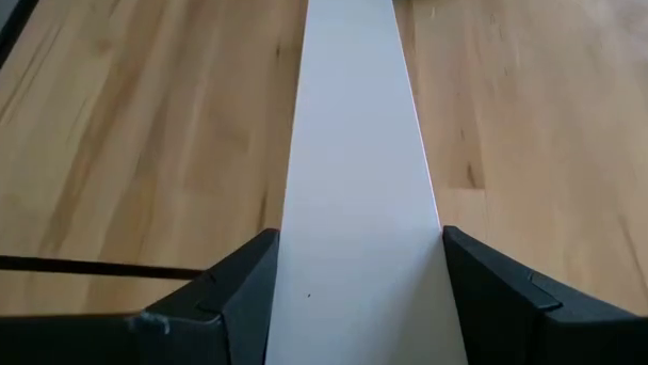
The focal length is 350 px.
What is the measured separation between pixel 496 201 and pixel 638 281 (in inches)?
3.78

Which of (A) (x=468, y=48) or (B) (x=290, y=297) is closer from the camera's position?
(B) (x=290, y=297)

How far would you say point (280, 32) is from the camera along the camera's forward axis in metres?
0.311

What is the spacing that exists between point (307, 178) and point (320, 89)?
45 millimetres

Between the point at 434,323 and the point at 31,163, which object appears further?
the point at 31,163

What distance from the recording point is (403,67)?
14.3 centimetres

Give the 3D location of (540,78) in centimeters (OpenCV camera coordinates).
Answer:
(17.8, -8.5, 28.0)

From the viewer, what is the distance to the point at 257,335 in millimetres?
78

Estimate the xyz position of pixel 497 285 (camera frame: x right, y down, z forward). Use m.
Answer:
(0.036, 0.021, 0.071)

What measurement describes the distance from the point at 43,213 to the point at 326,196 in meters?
0.246

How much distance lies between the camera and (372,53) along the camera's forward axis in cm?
14.9

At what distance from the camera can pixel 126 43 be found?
312mm

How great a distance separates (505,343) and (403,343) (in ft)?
0.069

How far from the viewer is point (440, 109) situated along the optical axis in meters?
0.270

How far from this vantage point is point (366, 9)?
17.0cm

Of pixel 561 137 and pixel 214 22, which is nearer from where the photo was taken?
pixel 561 137

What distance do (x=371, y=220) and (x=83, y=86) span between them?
0.305 m

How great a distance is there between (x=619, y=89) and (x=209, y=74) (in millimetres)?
336

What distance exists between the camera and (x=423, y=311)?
0.082 m

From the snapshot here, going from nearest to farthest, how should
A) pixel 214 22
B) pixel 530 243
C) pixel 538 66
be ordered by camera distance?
1. pixel 530 243
2. pixel 538 66
3. pixel 214 22

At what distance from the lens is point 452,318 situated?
8.1 cm

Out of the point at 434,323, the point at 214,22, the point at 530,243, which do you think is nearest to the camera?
the point at 434,323

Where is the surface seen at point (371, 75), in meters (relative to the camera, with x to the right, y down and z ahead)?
(0.019, -0.043, 0.140)
